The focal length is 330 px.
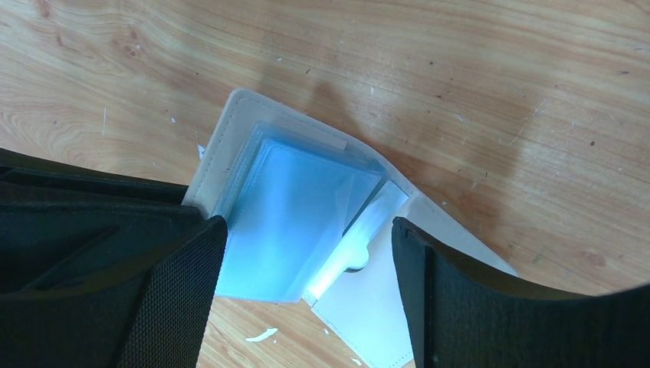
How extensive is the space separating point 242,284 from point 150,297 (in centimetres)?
7.6

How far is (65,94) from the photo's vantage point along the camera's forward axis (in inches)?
9.97

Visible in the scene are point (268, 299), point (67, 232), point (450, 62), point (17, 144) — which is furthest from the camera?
point (17, 144)

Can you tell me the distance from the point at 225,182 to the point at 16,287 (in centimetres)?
8.1

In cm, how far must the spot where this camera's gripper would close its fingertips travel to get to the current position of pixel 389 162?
5.1

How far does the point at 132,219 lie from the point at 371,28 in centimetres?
13.1

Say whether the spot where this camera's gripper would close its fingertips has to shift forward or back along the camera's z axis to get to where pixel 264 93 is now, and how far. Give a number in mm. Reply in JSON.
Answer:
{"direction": "forward", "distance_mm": 32}

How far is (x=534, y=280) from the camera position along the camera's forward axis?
151mm

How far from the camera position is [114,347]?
0.07 meters

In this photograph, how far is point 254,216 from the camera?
14.2cm

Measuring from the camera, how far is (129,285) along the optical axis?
0.07 metres

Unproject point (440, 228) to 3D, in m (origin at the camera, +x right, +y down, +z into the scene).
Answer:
(0.058, 0.023, 0.160)

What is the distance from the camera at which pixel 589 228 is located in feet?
0.45

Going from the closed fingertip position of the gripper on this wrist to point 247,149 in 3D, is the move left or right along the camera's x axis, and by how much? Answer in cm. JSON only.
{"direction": "left", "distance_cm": 2.4}

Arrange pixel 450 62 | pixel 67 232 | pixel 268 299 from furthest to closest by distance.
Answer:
1. pixel 268 299
2. pixel 450 62
3. pixel 67 232

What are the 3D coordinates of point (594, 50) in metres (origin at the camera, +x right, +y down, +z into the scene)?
(0.100, -0.049, 0.120)

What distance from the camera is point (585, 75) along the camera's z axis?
12.3 cm

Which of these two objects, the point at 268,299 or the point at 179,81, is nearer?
the point at 268,299

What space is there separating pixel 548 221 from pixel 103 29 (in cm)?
28.2

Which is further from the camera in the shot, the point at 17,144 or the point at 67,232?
the point at 17,144

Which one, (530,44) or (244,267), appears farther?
(244,267)

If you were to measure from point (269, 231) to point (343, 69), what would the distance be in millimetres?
85

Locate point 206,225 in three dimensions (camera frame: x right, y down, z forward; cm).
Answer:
(-4.6, 1.7, 13.0)

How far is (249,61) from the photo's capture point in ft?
0.59

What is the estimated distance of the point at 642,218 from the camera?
0.13 meters

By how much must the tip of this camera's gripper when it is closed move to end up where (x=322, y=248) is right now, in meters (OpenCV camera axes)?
(0.006, 0.013, 0.014)

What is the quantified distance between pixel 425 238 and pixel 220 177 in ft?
0.28
